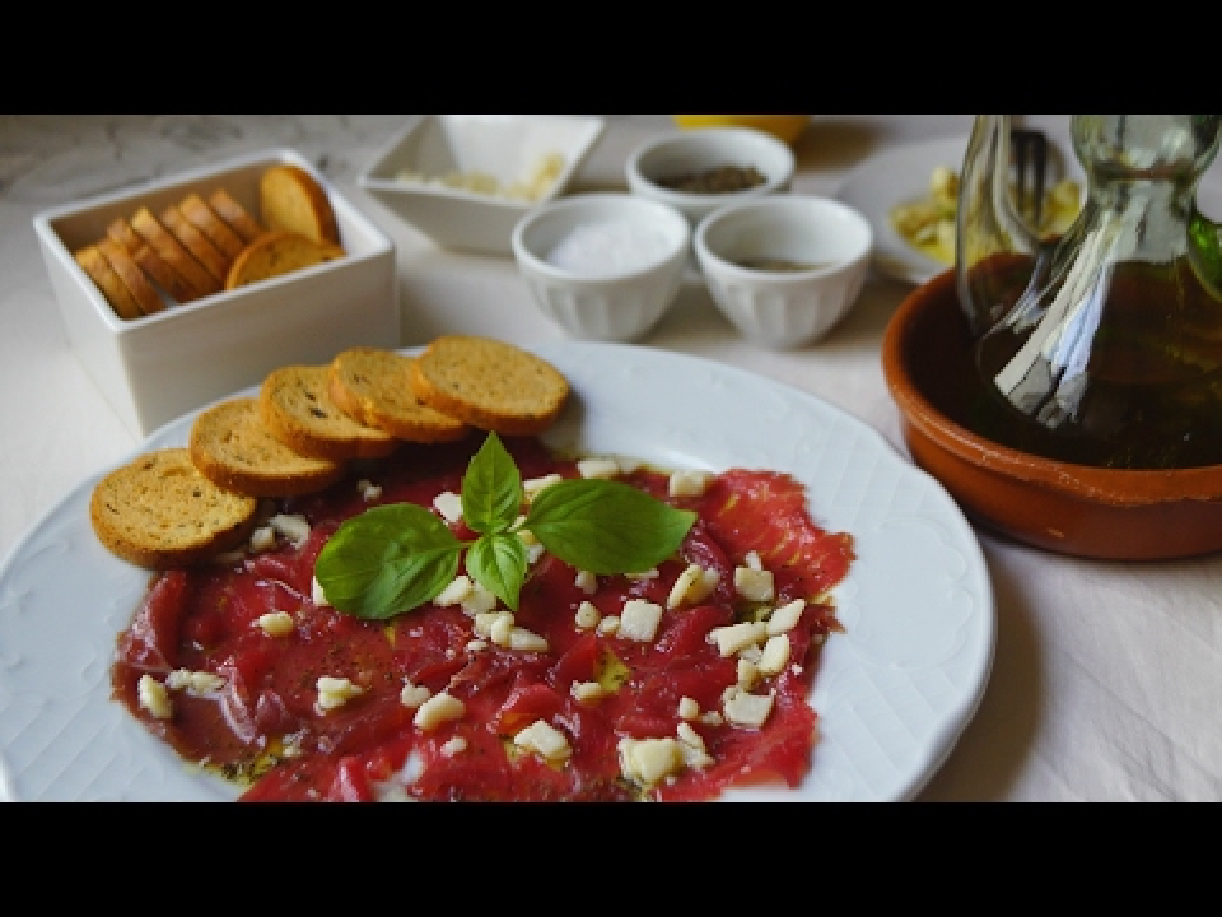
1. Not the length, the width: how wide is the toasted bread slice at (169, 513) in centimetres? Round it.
5
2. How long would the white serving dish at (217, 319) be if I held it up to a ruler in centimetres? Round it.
11
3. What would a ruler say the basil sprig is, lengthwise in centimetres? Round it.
11
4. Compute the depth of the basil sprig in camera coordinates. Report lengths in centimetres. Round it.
55
